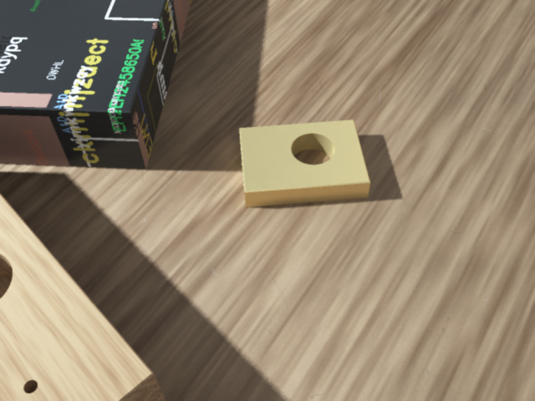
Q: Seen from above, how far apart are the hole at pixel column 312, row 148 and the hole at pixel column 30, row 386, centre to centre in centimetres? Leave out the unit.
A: 16.9
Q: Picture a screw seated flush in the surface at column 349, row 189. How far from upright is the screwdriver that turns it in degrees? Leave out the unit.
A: 90
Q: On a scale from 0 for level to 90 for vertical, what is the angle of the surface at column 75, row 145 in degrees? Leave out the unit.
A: 90
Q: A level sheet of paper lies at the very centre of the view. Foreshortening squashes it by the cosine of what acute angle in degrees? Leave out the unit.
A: 39
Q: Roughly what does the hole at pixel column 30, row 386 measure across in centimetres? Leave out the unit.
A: 0.4
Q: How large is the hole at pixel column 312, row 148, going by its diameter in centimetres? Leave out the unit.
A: 2.2
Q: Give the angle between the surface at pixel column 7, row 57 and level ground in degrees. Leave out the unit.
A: 0
